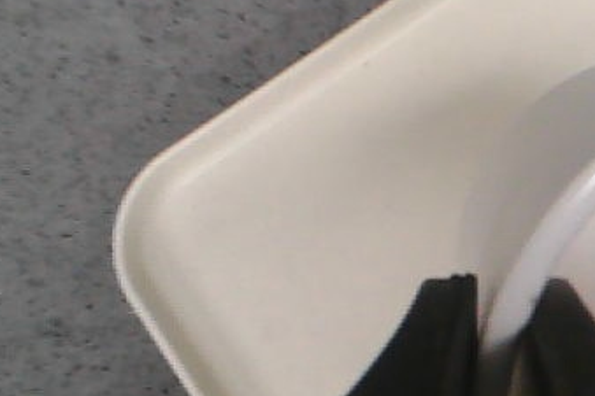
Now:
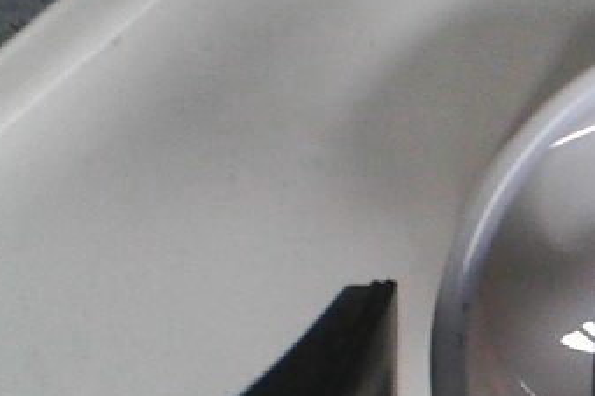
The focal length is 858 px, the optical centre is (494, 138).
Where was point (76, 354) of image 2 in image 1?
[316, 261]
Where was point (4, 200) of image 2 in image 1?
[284, 158]
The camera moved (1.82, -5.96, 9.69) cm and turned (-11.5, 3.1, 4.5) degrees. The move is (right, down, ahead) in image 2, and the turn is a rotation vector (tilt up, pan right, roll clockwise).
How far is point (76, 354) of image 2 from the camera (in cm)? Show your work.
Match in image 1: (316, 261)
Lens distortion: small
Corrected for the turn = (316, 261) rotated by (11.5, -3.1, -4.5) degrees = (272, 104)
Disparity in y = 104 - 354 = -250 px
Pixels from centre = 104 - 138 = -34 px
Depth = (focal length * move down - pixels from centre * move ahead) / disparity = (858 * (-5.96) - (-34) * 9.69) / (-250) = (-5113.68 - (-329.46)) / (-250) = -4784.22 / (-250) = 19.1 cm
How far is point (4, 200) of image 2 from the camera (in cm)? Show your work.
Match in image 1: (284, 158)
Lens distortion: small
Corrected for the turn = (284, 158) rotated by (11.5, -3.1, -4.5) degrees = (226, 2)
Disparity in x = 226 - 4 = 222 px
Pixels from centre = 226 - 494 = -268 px
Depth = (focal length * move right - pixels from centre * move ahead) / disparity = (858 * 1.82 - (-268) * 9.69) / 222 = (1561.56 - (-2596.92)) / 222 = 4158.48 / 222 = 18.7 cm
